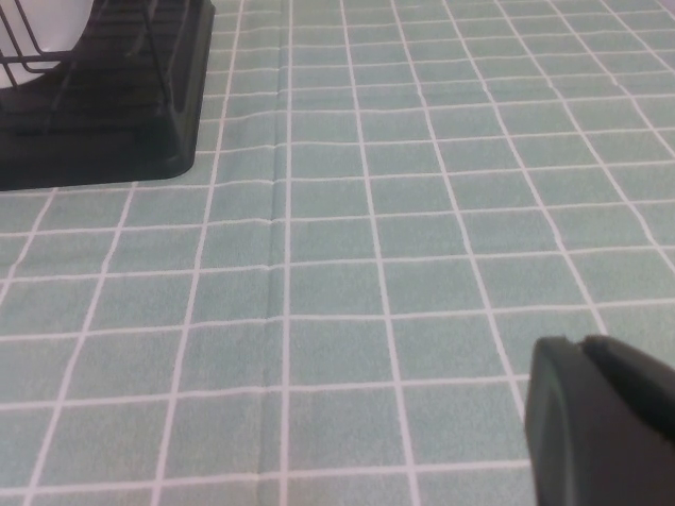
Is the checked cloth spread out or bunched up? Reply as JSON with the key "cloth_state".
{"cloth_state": "spread out"}
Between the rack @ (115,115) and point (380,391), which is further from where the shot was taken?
The rack @ (115,115).
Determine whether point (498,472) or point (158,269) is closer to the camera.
Point (498,472) is nearer the lens.
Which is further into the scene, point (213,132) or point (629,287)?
The farther one is point (213,132).
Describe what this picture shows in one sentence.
A pale green cloth with a grid of light lines covers a surface, with part of a black rack holding something white at the top left and a blurry dark gripper part at the bottom right.
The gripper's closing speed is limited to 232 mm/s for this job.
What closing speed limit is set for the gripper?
232 mm/s
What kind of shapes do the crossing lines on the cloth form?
Four-sided boxes in a grid
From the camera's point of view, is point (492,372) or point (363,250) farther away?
Point (363,250) lies farther out.
